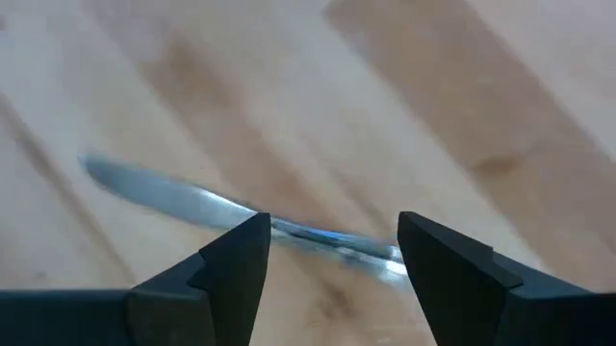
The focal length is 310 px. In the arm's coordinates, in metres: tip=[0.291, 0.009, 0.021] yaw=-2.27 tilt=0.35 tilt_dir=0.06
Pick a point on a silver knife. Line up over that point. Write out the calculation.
Silver knife: at (183, 200)
Where the gripper would land: (350, 205)
Offset right in the image ≈ -0.087 m
Offset up in the image ≈ -0.001 m
Image right, in the arm's axes = (cos(yaw), sin(yaw)) = (cos(-2.27), sin(-2.27)) = (-0.644, -0.765)
Image up, in the arm's axes = (-sin(yaw), cos(yaw)) = (0.765, -0.644)
Move = offset right * image right + offset up * image up = -0.087 * (-0.644, -0.765) + (-0.001) * (0.765, -0.644) = (0.055, 0.067) m
New position = tip + move = (0.291, 0.009) + (0.055, 0.067) = (0.346, 0.076) m
Length of the move = sqrt(0.055^2 + 0.067^2) = 0.087 m
Already lined up (within 0.02 m)? 0.087 >= 0.02, so no
